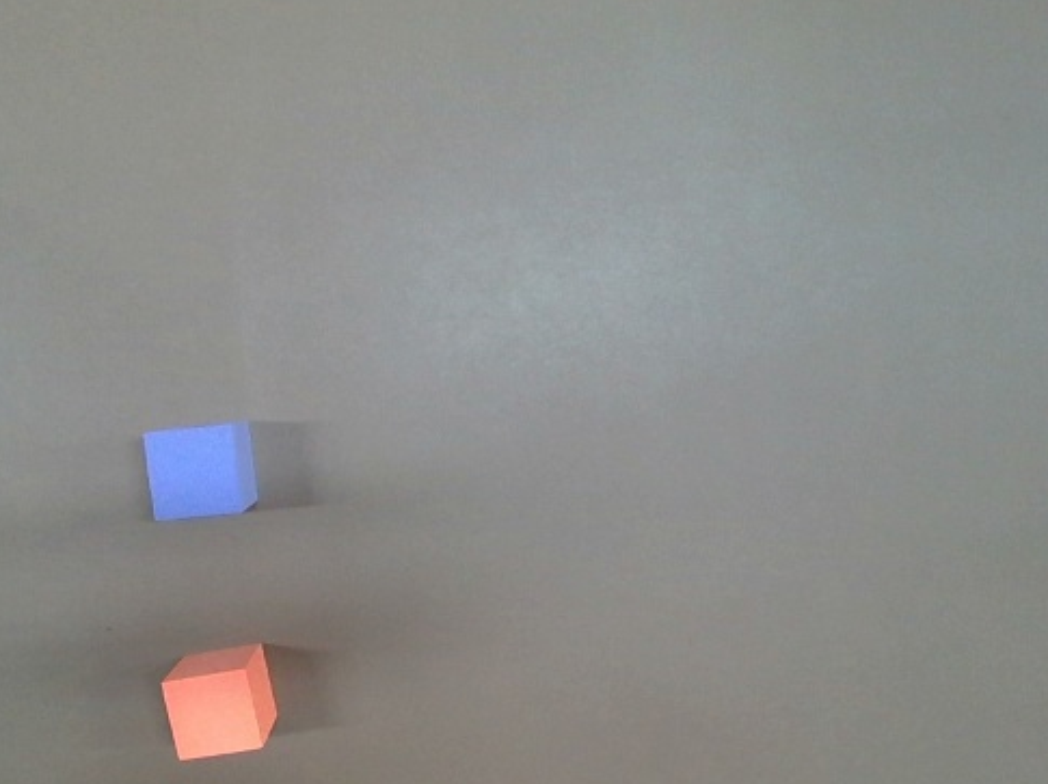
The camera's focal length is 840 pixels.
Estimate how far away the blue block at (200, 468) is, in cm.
56.6
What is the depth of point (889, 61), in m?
0.557
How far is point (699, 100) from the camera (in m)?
0.565
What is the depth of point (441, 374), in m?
0.605
